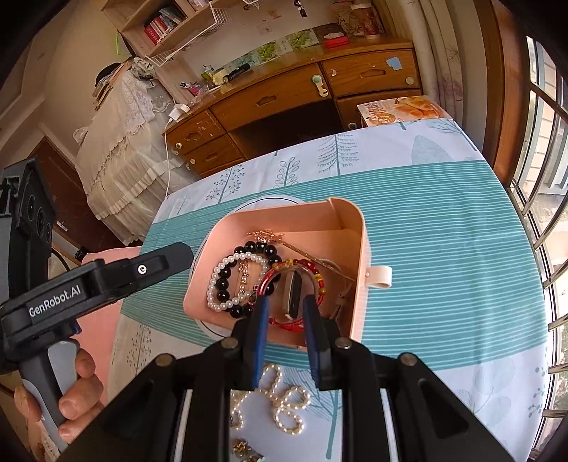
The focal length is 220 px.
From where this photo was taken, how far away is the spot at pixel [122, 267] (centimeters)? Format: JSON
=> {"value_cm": 9}
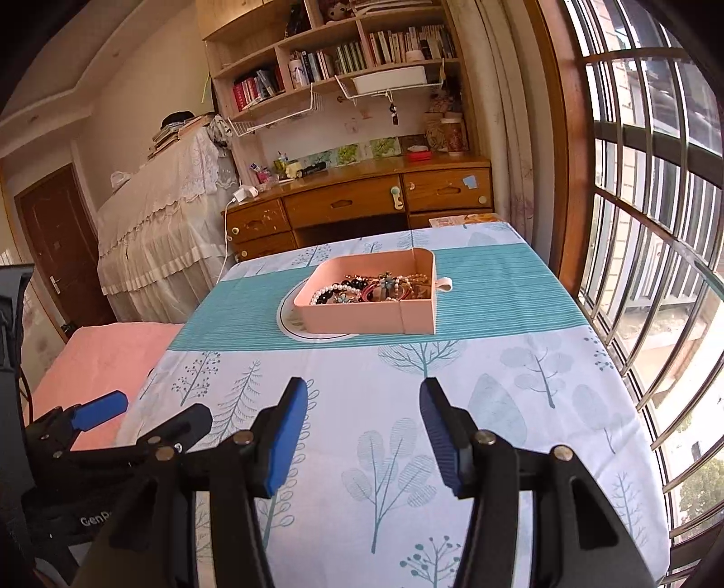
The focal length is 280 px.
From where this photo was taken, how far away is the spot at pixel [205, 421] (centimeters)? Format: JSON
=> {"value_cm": 13}
